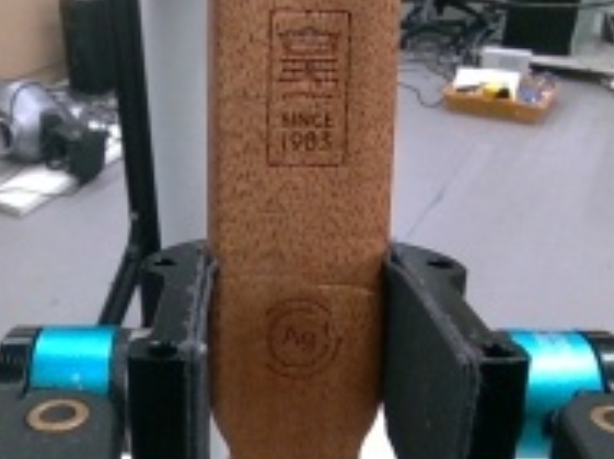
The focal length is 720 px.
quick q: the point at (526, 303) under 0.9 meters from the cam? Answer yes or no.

No.

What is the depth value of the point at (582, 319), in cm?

181

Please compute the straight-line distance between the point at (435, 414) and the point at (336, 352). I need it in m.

0.02

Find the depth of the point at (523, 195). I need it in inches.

94

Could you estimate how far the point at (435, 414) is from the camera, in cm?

8

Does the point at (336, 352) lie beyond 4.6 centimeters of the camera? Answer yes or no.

Yes.

